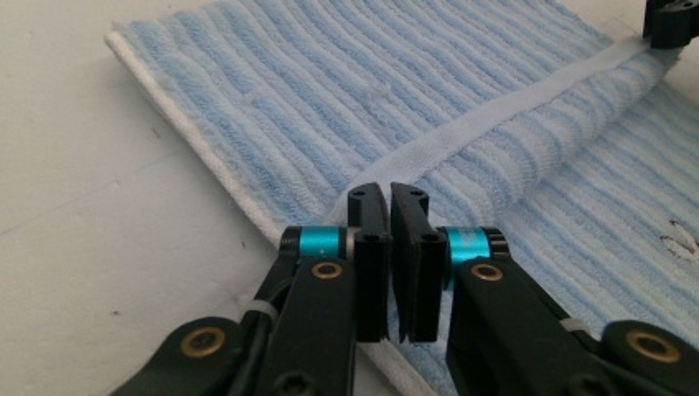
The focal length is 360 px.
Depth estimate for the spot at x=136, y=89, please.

Approximately 14.3 cm.

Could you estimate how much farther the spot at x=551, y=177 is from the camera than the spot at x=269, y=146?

4.1 cm.

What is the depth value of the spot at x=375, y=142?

Roughly 14.1 cm from the viewpoint.

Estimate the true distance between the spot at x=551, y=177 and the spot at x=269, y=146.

It comes to 12.5 cm.

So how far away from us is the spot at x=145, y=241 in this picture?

Estimated at 11.1 cm.

